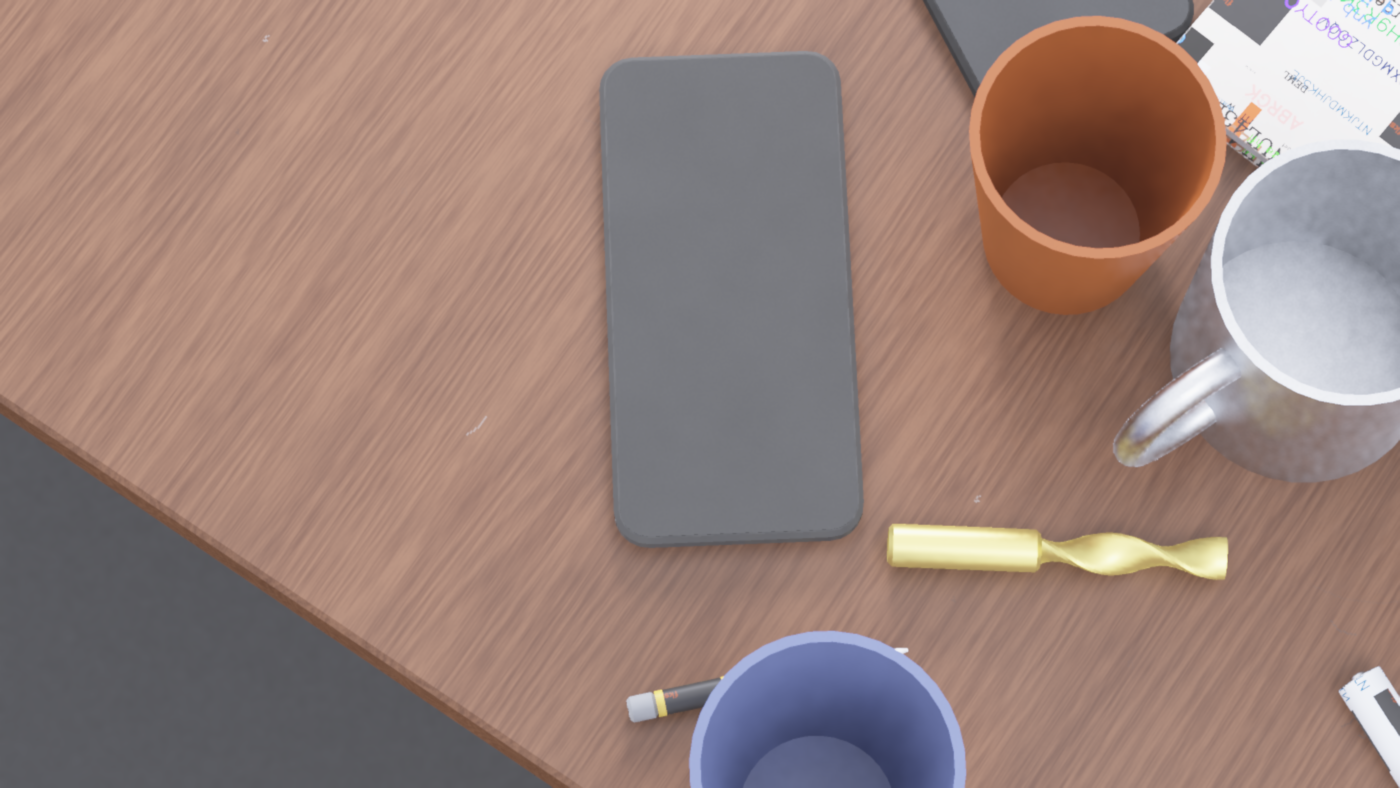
Q: Measure how far the cup at 1090,158 and the mug at 1298,316 are from each other. Answer in m.
A: 0.08
Q: Measure how far the point at 65,663 and the phone at 729,300 are from each other. Answer in m.
A: 0.88
Q: Measure how far the point at 1127,681 and the point at 1007,534 are from each other. Answer in m.
A: 0.06
Q: Measure how far the point at 762,55 and the point at 443,525 are from each other. Answer in m.
A: 0.18
Q: Measure how far the point at 41,549 and the point at 1079,304 are from each other. Answer in m.
A: 0.95
Q: Please report the distance between the lens and the point at 65,663. Answer in m.
A: 1.85
Q: nearer the camera? the mug at 1298,316 or the point at 41,549
A: mug at 1298,316
